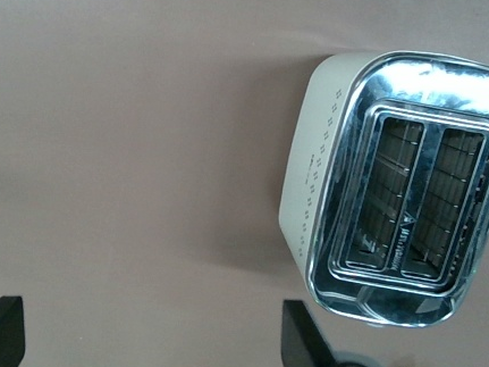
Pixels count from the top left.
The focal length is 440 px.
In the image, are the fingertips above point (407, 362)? Yes
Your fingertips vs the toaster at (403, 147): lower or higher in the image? Lower
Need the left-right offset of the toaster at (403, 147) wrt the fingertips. 20.8 centimetres to the right
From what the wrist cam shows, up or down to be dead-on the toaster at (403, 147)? Up
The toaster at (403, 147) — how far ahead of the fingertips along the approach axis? 23.2 centimetres
